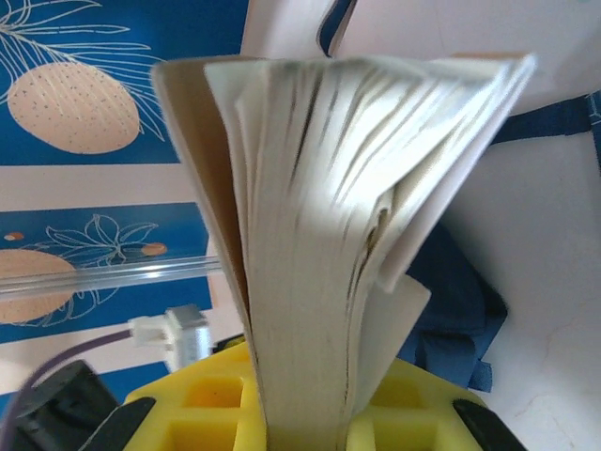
Measured from the camera, the fanned-open book at (320, 235) is 5 centimeters away.
The distance separating the surface at (588, 169) and the fanned-open book at (320, 235) is roughly 27 centimeters.
The surface at (570, 137) appears at a camera distance of 25 centimeters.
